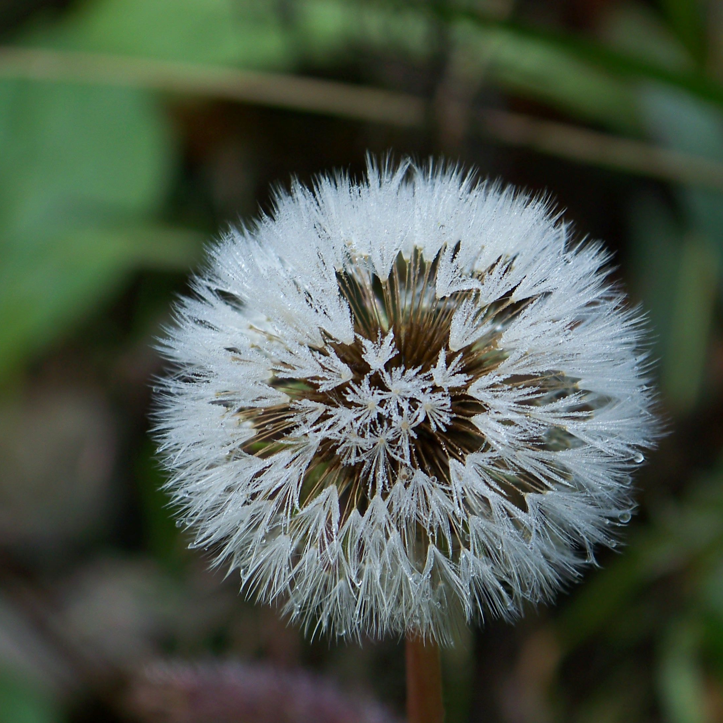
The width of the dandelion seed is 0.04 metres.
